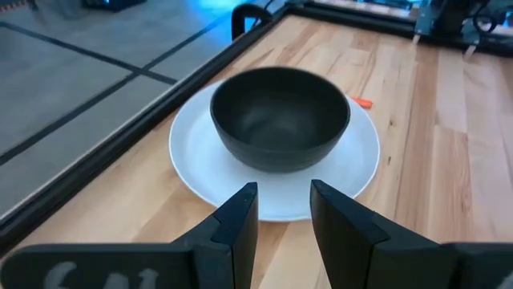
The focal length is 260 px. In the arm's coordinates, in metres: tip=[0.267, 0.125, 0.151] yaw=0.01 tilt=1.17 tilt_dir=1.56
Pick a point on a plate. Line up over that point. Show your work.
Plate: at (283, 189)
Going straight down, the gripper lands: below the image
Gap right in the image ≈ 0.020 m
Gap up in the image ≈ 0.113 m
Image right, in the arm's axes = (cos(yaw), sin(yaw)) = (cos(0.01), sin(0.01)) = (1.000, 0.010)
Image up, in the arm's axes = (-sin(yaw), cos(yaw)) = (-0.010, 1.000)
Move = gap right * image right + gap up * image up = 0.020 * (1.000, 0.010) + 0.113 * (-0.010, 1.000) = (0.019, 0.113) m
Goal = tip + move = (0.267, 0.125) + (0.019, 0.113) = (0.286, 0.238) m
Length of the move = sqrt(0.019^2 + 0.113^2) = 0.115 m
Already lined up (within 0.02 m)? 0.115 >= 0.02, so no
